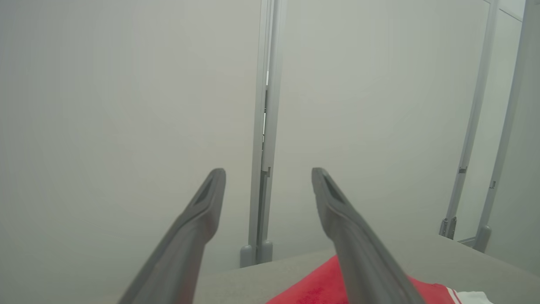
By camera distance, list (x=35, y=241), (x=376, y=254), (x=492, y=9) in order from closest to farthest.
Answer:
(x=376, y=254)
(x=35, y=241)
(x=492, y=9)

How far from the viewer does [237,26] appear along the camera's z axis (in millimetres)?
573

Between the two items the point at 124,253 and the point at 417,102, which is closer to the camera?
the point at 124,253

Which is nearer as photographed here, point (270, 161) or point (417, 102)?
point (270, 161)

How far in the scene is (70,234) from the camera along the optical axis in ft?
1.682

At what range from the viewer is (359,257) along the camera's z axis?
6.5 centimetres

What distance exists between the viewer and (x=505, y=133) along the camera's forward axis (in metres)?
0.893

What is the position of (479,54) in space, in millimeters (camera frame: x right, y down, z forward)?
(941, -438, 907)

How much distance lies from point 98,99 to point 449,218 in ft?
4.755

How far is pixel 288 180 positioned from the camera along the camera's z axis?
0.729m

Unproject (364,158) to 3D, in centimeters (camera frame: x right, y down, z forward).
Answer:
(35.4, 2.5, 81.7)

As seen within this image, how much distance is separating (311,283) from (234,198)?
390 mm

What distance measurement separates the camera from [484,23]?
2.874 ft

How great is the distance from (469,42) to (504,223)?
2.650 ft

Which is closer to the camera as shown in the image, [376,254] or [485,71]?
[376,254]

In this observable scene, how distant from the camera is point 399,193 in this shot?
0.906 m

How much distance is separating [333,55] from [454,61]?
0.600 meters

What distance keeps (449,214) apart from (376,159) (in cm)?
58.0

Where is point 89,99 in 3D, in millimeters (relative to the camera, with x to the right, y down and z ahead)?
(-405, -119, 474)

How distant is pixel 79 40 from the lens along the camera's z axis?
1.452ft

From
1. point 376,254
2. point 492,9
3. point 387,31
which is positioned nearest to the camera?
point 376,254

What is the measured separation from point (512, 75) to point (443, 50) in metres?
0.401

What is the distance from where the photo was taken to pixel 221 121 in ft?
1.995
